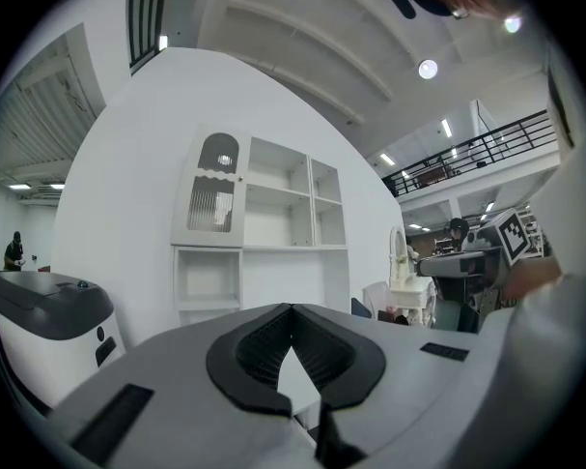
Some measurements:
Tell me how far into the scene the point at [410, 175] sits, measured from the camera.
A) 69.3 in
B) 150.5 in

B

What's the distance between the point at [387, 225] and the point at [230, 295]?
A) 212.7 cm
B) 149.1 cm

A

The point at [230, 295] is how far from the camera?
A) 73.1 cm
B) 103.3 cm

A

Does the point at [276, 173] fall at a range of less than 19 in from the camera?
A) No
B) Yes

A

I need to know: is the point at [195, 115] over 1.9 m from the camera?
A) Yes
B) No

B

